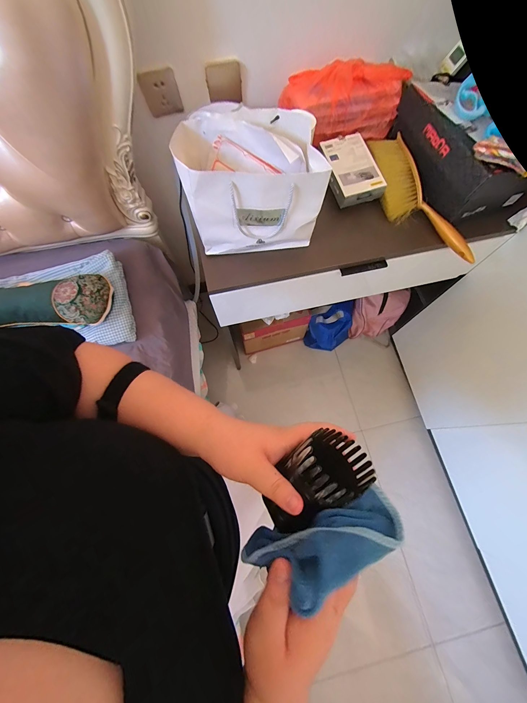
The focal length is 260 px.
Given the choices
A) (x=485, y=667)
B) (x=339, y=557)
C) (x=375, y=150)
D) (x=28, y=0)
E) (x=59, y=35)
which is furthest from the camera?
(x=485, y=667)

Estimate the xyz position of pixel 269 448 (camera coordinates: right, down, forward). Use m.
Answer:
(0.005, 0.085, 0.231)

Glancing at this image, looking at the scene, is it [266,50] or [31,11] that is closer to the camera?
[31,11]

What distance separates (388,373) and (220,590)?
1.305 metres

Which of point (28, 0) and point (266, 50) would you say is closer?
point (28, 0)

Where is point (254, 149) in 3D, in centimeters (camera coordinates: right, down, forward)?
(-1.8, -40.6, 53.2)

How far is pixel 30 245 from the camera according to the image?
81.3 cm

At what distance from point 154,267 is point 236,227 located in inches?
17.97

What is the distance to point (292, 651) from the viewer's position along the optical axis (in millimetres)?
184

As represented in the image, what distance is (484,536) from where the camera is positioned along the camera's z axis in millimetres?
1244

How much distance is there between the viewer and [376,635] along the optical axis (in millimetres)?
1053

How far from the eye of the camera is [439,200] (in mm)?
638

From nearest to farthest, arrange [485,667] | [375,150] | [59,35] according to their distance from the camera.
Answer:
[59,35], [375,150], [485,667]

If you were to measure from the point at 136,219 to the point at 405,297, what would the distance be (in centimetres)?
110.2

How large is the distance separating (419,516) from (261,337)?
3.627ft

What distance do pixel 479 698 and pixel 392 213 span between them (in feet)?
5.848

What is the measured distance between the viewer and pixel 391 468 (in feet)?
4.162

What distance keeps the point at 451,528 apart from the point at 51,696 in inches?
59.26

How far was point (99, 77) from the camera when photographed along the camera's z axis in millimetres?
557

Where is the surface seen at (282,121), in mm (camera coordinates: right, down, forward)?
(38, -464, 533)

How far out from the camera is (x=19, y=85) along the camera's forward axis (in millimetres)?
478

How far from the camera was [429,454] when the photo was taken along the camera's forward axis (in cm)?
121.3

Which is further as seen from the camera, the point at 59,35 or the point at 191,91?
the point at 191,91
